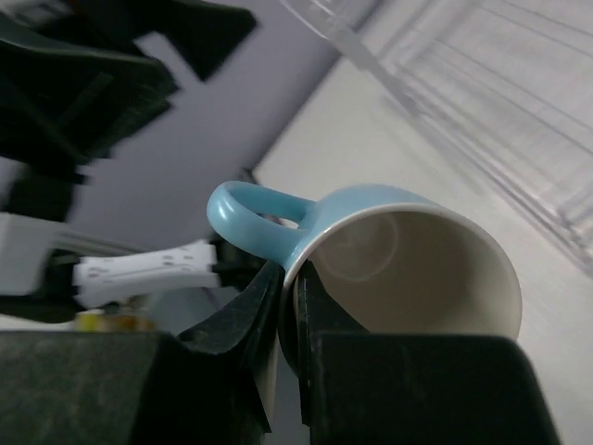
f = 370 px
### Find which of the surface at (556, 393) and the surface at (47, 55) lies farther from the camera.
The surface at (556, 393)

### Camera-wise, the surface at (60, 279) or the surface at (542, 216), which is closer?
The surface at (542, 216)

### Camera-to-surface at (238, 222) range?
131 mm

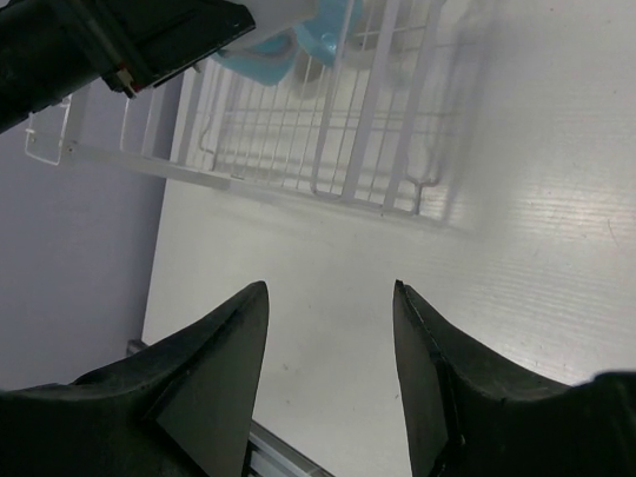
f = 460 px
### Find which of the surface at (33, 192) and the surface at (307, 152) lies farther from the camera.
The surface at (33, 192)

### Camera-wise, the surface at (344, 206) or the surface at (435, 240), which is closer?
The surface at (435, 240)

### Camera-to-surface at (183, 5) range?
286 mm

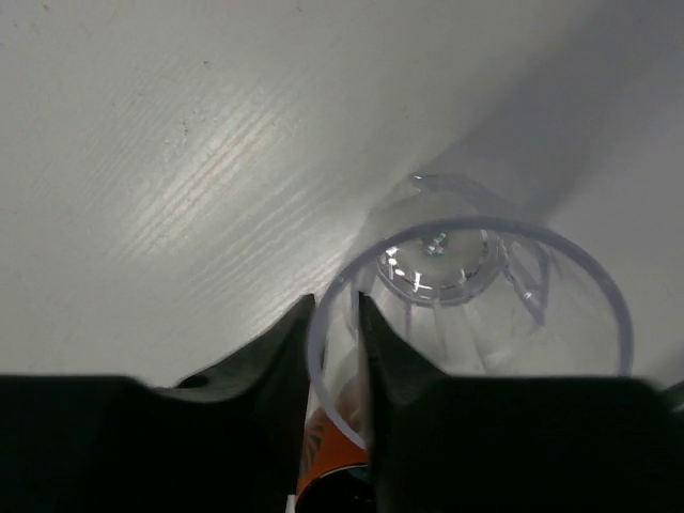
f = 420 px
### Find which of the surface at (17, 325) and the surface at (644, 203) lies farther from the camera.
The surface at (17, 325)

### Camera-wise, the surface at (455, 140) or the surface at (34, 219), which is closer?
The surface at (455, 140)

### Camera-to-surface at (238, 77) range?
172 mm

